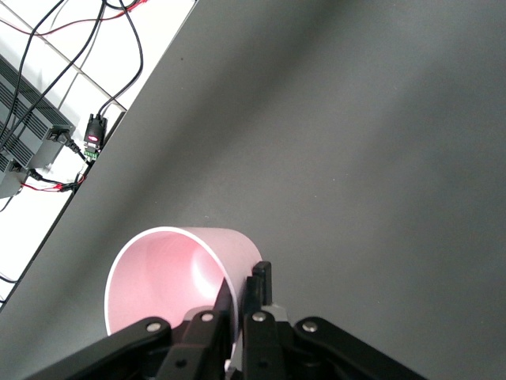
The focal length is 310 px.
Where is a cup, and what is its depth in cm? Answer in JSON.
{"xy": [170, 280], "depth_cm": 21.2}
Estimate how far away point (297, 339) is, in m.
0.109
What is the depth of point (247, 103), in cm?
52.9
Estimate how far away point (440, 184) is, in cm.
49.0
